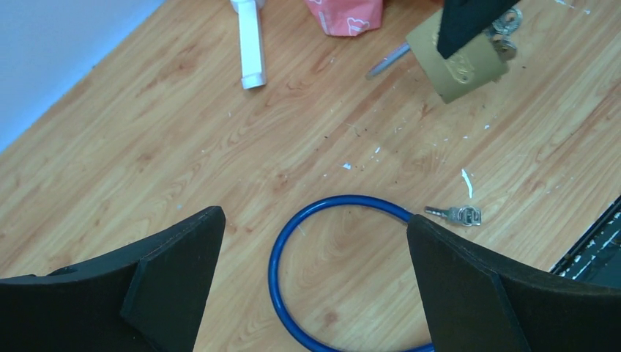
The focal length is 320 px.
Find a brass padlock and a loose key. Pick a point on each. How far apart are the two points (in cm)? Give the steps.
Brass padlock: at (457, 66), depth ≈ 24.0 cm
Loose key: at (457, 214), depth ≈ 33.1 cm
Difference in the image plane ≈ 13.0 cm
Depth difference = 33.1 - 24.0 = 9.1 cm
Total distance = sqrt(difference in the image plane^2 + depth difference^2) = sqrt(13.0^2 + 9.1^2) = 15.9 cm
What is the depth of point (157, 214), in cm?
43.2
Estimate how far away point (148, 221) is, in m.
0.433
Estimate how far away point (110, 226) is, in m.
0.446
